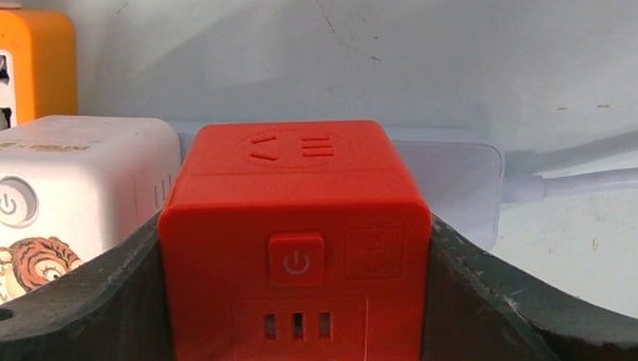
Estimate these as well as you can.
- From where this photo was taken, how far away is point (267, 149)? Use cm. Tell me briefly.
- Somewhere near 13.8 centimeters.
- Find the distance between the white socket block @ (465, 179) and the camera. Use cm. Answer in a sentence.
- It's 18.7 centimeters away.
- From this vantage point, how far off is the red cube plug @ (296, 264)? Use cm. Answer in a sentence.
- I'd say 11.3 centimeters.
- Which is closer to the camera if you compare point (298, 168) and point (10, 93)? Tell me briefly.
- Looks like point (298, 168).
- From where this photo was taken, how far away is point (23, 220)? Use cm. Tell me briefly.
- 14.1 centimeters.
